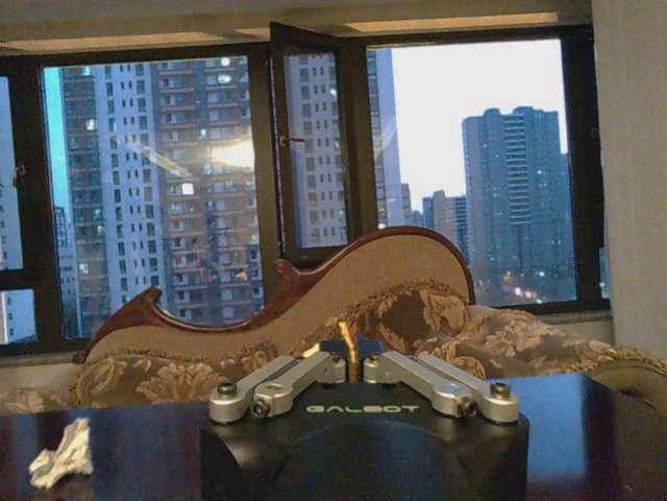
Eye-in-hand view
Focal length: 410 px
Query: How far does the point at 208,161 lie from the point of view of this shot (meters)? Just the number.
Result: 2.440
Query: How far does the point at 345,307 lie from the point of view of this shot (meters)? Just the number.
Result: 1.604
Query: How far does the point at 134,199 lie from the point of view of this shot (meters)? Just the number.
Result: 2.424
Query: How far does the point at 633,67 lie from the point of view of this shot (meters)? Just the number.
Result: 1.632
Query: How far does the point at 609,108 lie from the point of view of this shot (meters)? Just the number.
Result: 1.784
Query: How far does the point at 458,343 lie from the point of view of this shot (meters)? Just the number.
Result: 1.054
